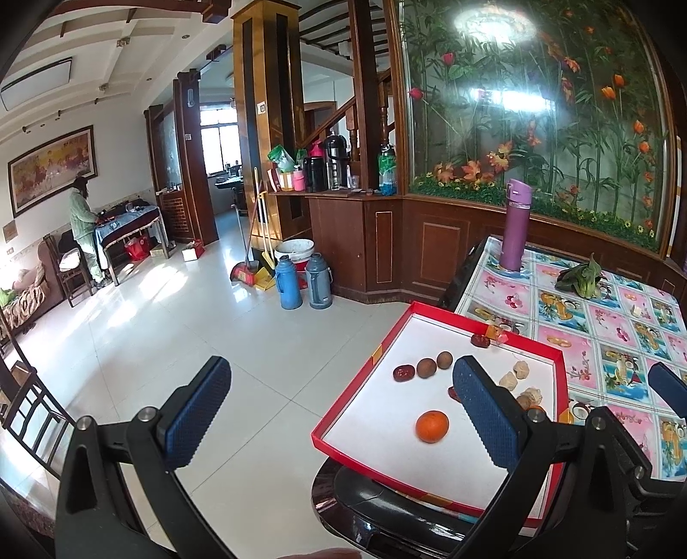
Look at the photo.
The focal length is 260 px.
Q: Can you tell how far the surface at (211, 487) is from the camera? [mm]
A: around 711 millimetres
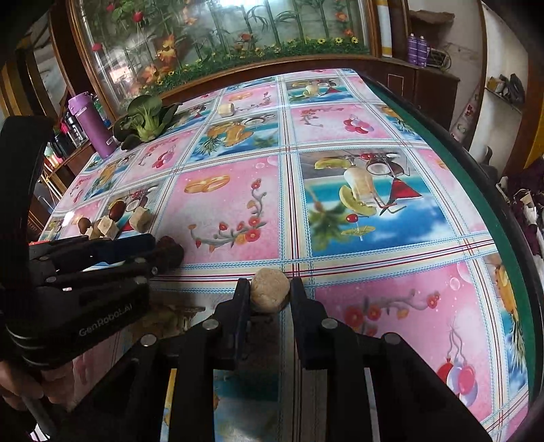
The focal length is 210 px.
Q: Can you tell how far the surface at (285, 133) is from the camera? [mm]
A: around 253 millimetres
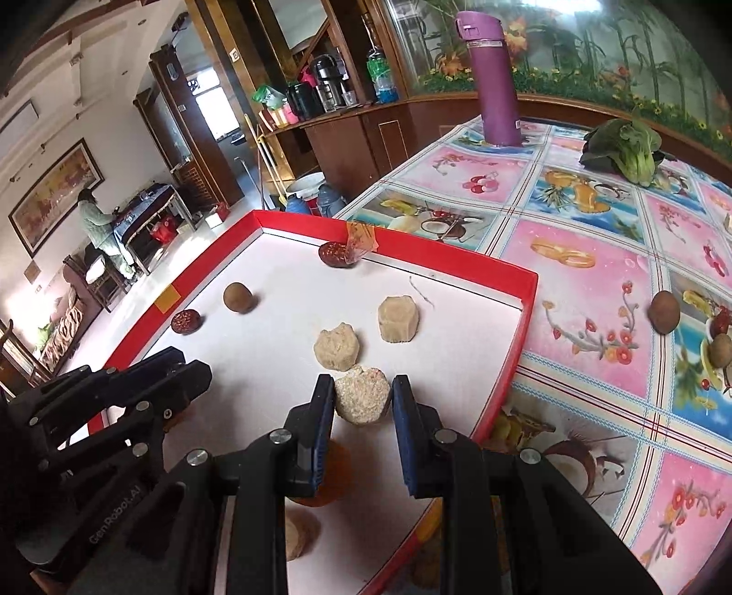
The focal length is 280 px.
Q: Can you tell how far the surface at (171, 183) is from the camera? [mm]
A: around 3402 millimetres
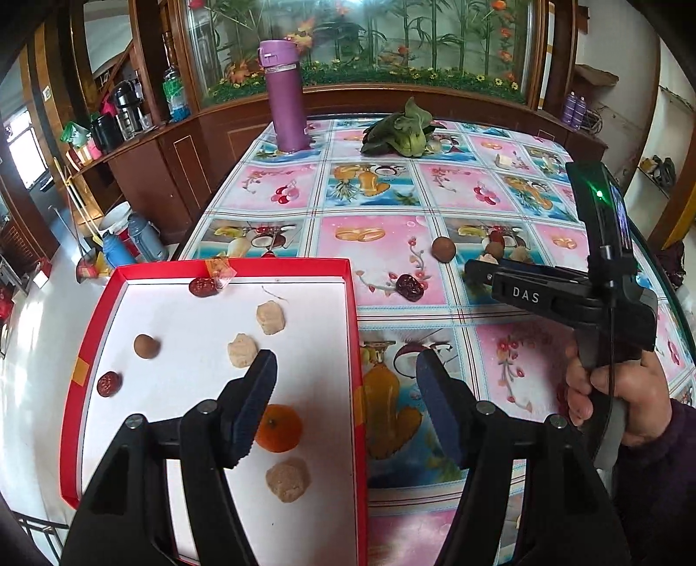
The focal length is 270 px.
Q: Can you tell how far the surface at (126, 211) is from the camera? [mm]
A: around 1184 millimetres
